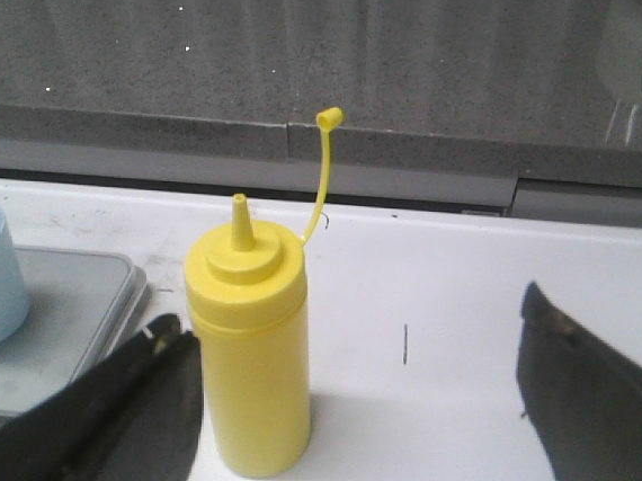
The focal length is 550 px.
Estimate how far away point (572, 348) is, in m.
0.09
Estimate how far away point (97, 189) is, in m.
0.58
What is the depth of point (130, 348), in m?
0.10
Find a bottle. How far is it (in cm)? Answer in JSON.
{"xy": [247, 283], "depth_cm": 26.3}
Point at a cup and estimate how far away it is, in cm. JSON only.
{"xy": [8, 301], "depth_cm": 36.8}
